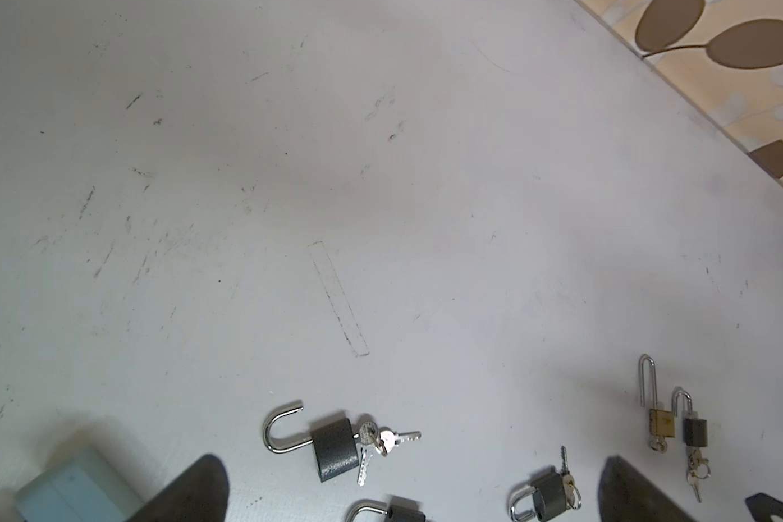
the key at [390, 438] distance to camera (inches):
11.5
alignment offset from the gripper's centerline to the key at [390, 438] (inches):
0.6 left; 6.1 down
